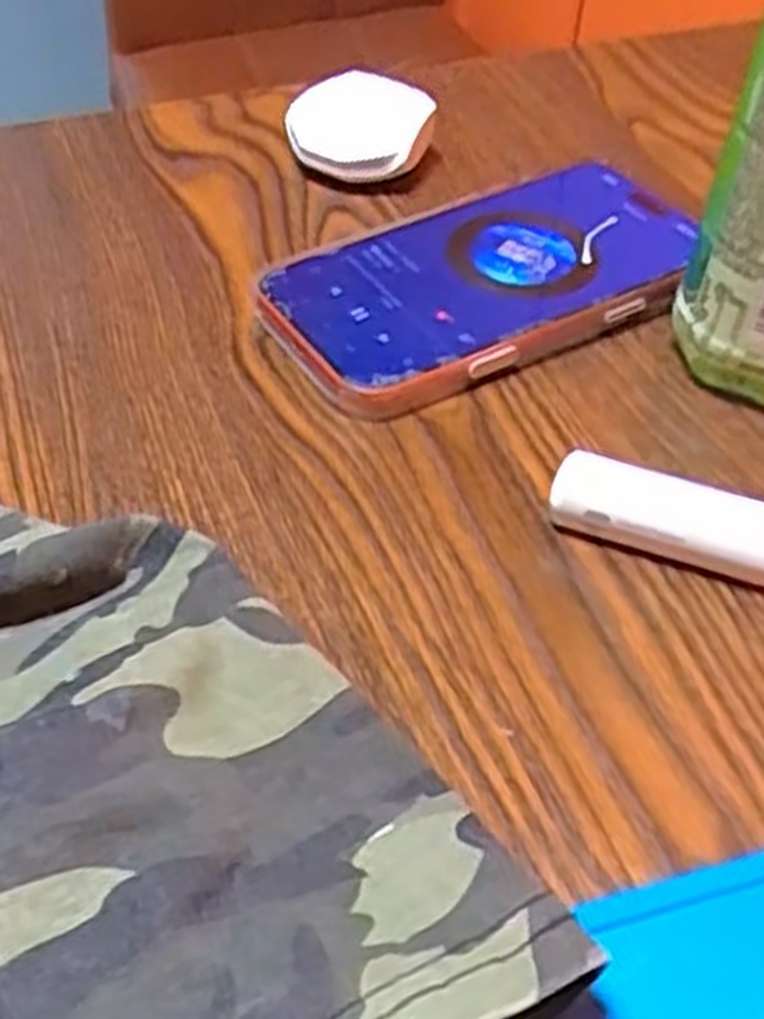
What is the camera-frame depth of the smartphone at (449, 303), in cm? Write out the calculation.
Edge pixels: (291, 353), (691, 219)
Actual span parallel to the image plane: about 15.3 cm
Span in pixels = sqrt((691 - 291)^2 + (353 - 219)^2) = 422 px
Focal length: about 1130 px
Distance = focal length * actual span / span in pixels = 1130 * 15.3 / 422 = 41.0 cm
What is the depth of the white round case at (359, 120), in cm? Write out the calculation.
Edge pixels: (283, 123), (434, 123)
Actual span parallel to the image plane: about 6.3 cm
Span in pixels = 434 - 283 = 151 px
Distance = focal length * actual span / span in pixels = 1130 * 6.3 / 151 = 47.1 cm
